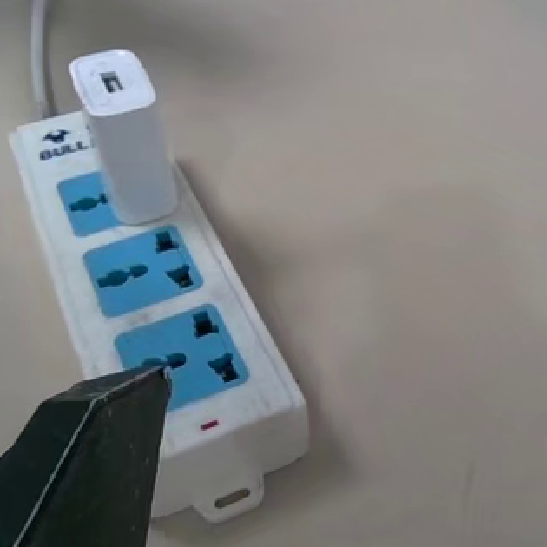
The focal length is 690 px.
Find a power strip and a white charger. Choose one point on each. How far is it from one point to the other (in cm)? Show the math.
Power strip: pixel (151, 296), depth: about 21.9 cm
White charger: pixel (113, 87), depth: about 21.8 cm
Difference in the image plane: about 6.7 cm
Depth difference = 21.9 - 21.8 = 0.1 cm
Total distance = sqrt(difference in the image plane^2 + depth difference^2) = sqrt(6.7^2 + 0.1^2) = 6.7 cm
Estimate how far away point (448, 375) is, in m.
0.238
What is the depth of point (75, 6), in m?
0.392
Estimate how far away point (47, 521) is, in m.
0.062
